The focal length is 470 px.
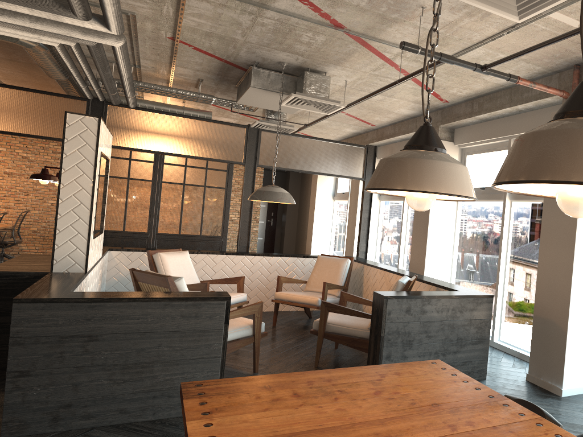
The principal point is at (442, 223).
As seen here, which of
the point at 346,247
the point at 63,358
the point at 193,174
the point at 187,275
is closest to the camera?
the point at 63,358

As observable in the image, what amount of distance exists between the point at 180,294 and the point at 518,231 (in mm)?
3751

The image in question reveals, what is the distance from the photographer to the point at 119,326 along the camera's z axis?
3041 millimetres

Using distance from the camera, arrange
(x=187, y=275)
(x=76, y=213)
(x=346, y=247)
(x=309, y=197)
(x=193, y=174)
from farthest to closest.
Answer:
(x=309, y=197) → (x=346, y=247) → (x=193, y=174) → (x=187, y=275) → (x=76, y=213)

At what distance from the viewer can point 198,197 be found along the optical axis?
7930 millimetres

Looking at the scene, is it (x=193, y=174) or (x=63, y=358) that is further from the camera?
(x=193, y=174)

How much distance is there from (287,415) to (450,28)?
10.9 ft

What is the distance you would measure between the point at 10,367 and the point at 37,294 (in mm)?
433

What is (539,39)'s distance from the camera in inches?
158

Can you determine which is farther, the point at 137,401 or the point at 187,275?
the point at 187,275

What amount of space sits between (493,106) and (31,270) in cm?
469

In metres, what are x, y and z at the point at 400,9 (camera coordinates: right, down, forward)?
(-0.32, -1.65, 3.67)

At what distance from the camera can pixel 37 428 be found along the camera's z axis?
2.85 metres

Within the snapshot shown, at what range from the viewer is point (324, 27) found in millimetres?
4147

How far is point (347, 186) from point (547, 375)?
779 centimetres

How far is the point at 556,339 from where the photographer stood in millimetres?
4420

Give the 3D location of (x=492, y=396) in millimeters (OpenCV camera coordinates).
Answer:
(210, 706, 1926)

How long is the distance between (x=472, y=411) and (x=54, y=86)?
347 inches

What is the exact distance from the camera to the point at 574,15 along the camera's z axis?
11.5 ft

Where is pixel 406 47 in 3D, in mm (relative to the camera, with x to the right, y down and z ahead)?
(-263, -1303, 3509)

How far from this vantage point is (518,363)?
528 cm

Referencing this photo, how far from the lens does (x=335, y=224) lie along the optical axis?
11631 mm

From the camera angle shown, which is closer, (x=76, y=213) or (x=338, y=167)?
(x=76, y=213)
